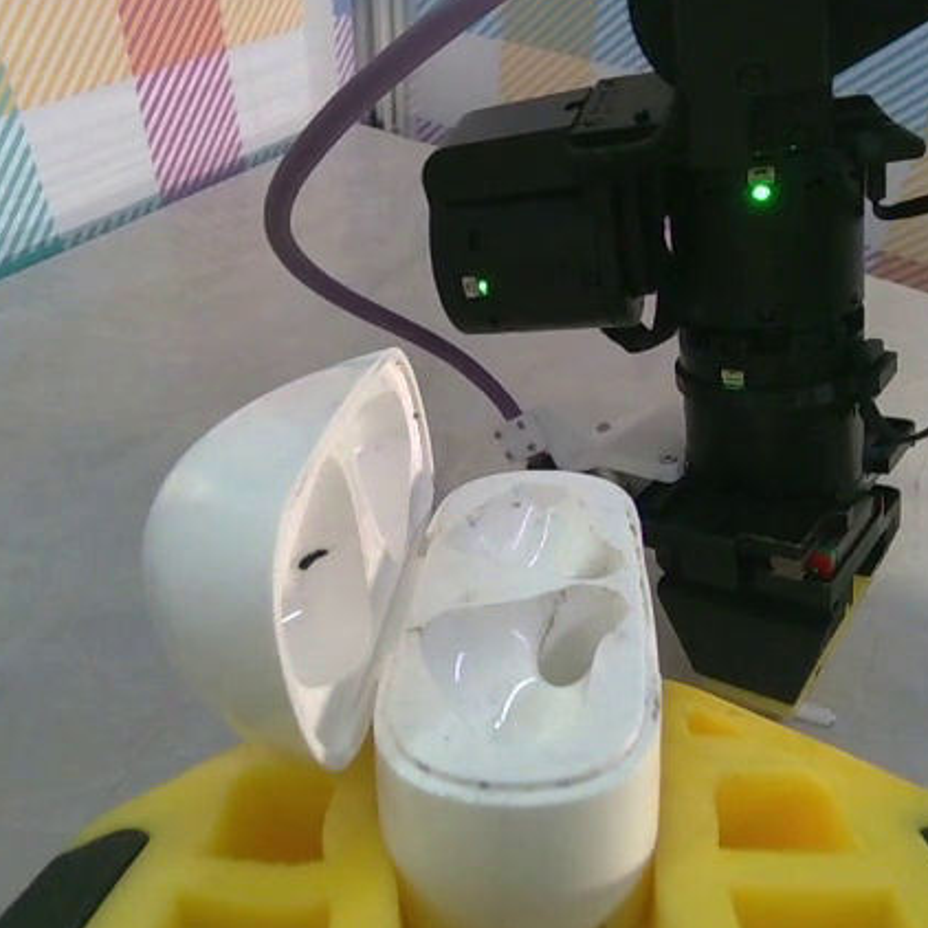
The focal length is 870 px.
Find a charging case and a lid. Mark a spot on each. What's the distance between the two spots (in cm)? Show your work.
Charging case: pixel (333, 608), depth ≈ 6.4 cm
Lid: pixel (284, 524), depth ≈ 5.4 cm
Offset across the image ≈ 0.7 cm
Depth offset = 6.4 − 5.4 = 1.0 cm
Total distance = √(offset across the image² + depth offset²) = √(0.7² + 1.0²) = 1.2 cm
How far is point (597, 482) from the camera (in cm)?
9.1
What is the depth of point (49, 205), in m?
0.572
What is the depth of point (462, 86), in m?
0.786
